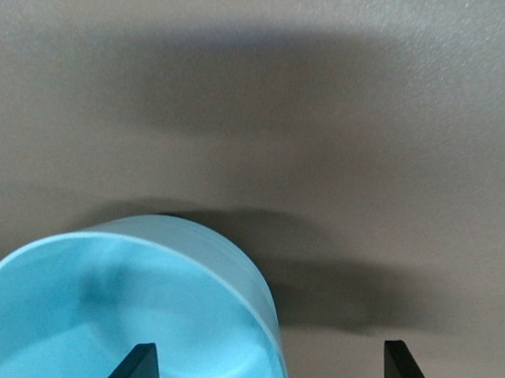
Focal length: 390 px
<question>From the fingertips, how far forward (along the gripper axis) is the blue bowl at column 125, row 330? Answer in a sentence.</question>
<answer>The forward offset of the blue bowl at column 125, row 330 from the gripper's fingertips along the approach axis is 1.1 in.</answer>
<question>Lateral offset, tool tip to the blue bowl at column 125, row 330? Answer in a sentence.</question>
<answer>With respect to the gripper tips, the lateral displacement of the blue bowl at column 125, row 330 is 2.9 in left.</answer>
